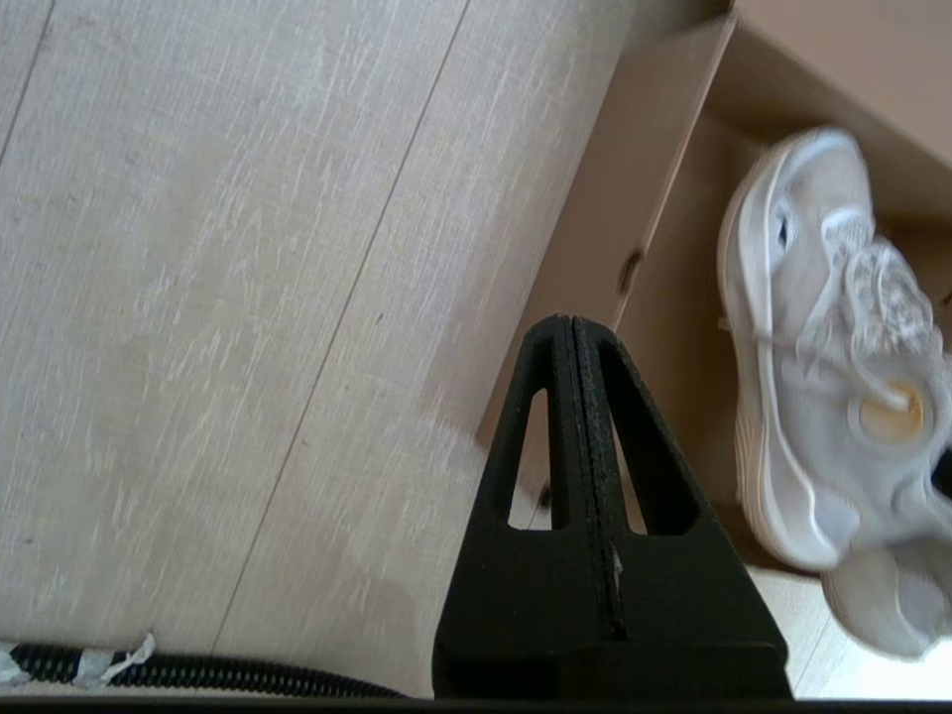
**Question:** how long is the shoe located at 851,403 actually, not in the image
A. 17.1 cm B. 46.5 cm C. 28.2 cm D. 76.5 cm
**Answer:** C

